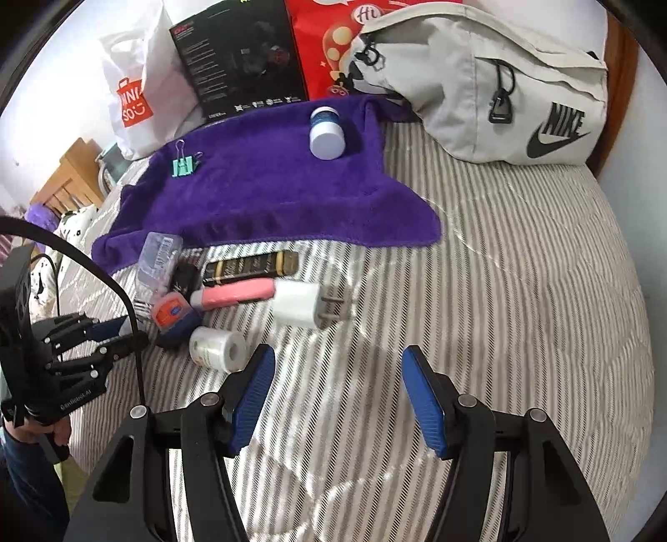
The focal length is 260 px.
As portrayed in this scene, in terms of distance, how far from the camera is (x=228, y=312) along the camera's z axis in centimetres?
18.8

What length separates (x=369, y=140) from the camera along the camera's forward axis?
8.73 inches

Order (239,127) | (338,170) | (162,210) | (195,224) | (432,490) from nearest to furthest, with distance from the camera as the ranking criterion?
(432,490) < (195,224) < (338,170) < (162,210) < (239,127)

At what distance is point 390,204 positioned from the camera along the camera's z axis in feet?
0.572

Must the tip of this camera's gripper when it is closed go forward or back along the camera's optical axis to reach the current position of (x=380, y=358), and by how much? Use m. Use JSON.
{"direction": "forward", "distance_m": 0.029}

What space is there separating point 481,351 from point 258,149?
0.325 m

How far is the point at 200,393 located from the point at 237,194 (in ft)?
0.653

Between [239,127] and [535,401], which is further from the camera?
[239,127]

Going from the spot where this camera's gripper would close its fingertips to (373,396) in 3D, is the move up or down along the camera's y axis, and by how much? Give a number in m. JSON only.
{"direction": "down", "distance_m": 0.033}

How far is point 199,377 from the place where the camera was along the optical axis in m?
0.165

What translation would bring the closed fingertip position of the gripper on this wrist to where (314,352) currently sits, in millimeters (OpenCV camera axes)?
(-17, 9, 36)

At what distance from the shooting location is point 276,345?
0.561 ft

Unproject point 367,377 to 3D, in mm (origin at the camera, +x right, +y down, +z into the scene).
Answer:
(18, 59, 154)

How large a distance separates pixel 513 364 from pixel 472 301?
5.6cm

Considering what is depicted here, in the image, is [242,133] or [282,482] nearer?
[282,482]

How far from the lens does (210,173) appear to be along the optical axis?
27.9 cm

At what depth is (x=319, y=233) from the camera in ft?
0.650

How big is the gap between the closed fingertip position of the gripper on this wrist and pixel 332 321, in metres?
0.047

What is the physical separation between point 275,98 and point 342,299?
0.369 metres

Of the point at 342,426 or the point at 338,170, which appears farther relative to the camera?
the point at 338,170

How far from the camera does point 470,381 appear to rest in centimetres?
14.2

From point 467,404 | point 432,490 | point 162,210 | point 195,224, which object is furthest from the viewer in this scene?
point 162,210

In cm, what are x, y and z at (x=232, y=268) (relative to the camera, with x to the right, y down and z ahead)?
(-8.7, -1.2, 19.6)

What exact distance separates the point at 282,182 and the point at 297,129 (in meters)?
0.114

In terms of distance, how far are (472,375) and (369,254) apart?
4.57 inches

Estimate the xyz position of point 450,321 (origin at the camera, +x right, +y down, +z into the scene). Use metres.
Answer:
(0.076, 0.025, 0.163)

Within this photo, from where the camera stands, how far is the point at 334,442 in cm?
13.6
